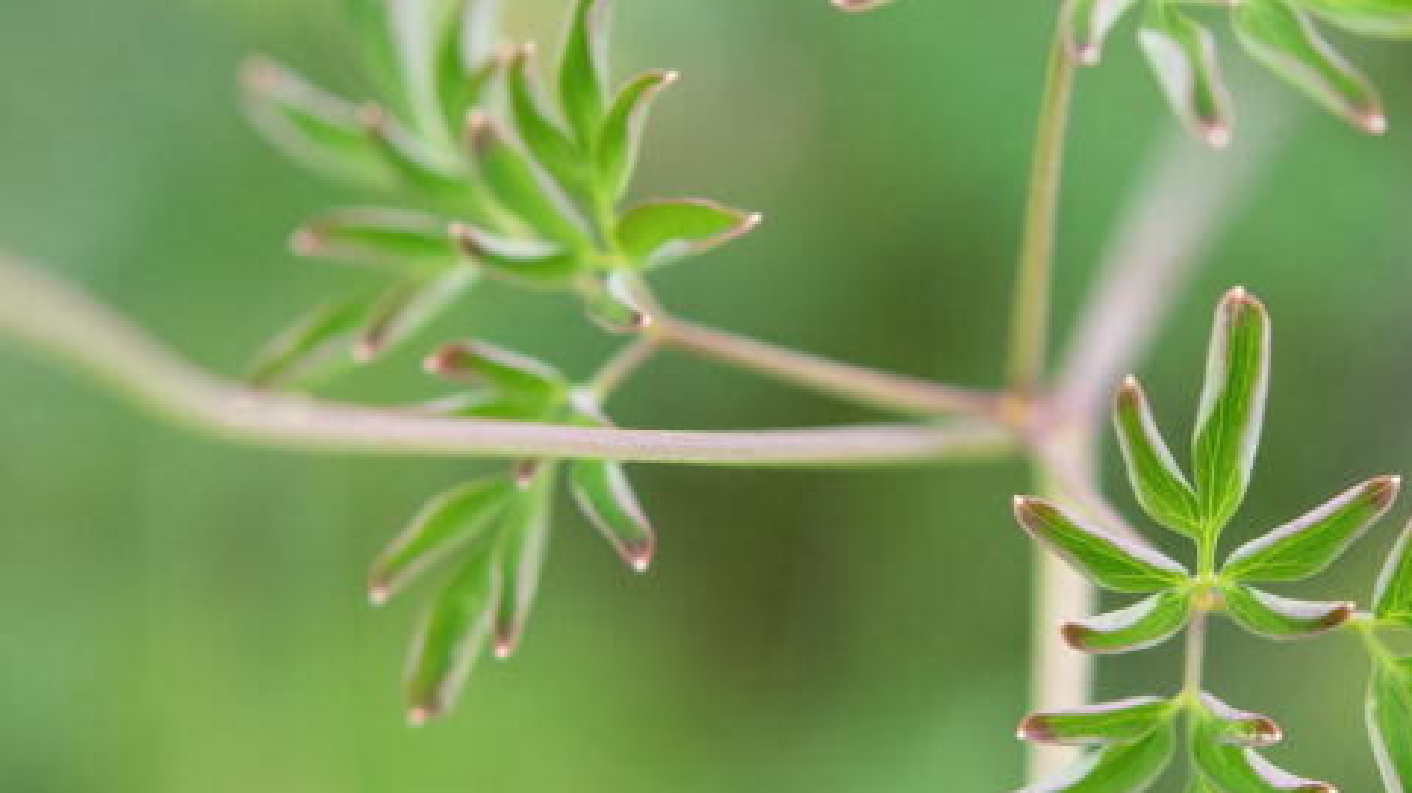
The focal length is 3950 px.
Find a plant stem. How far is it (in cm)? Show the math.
Pixel: (823, 372)
Edges: (647, 328), (1000, 417)
Size in pixels = √((1000 − 647)² + (417 − 328)²) = 364 px
Actual size ≈ 1.9 cm
Depth = focal length × actual size ÷ size in pixels = 3950 × 1.9 ÷ 364 = 20.6 cm
